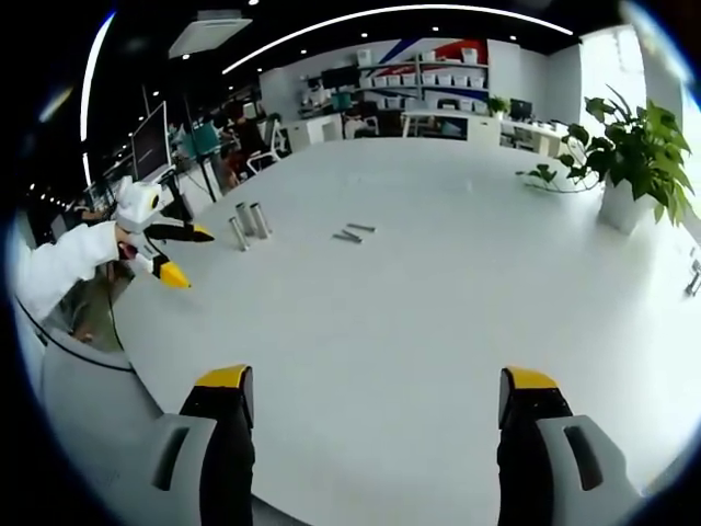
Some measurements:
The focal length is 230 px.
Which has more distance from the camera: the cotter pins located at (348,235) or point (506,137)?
Looks like point (506,137).
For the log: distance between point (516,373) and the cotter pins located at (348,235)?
About 0.317 meters, straight-line.
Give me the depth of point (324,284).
Around 0.285 meters.
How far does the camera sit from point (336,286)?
It's 0.280 meters away.
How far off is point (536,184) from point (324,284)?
It comes to 0.596 meters.
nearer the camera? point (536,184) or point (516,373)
Point (516,373) sits closer.
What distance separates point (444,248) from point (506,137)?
Roughly 4.461 meters.
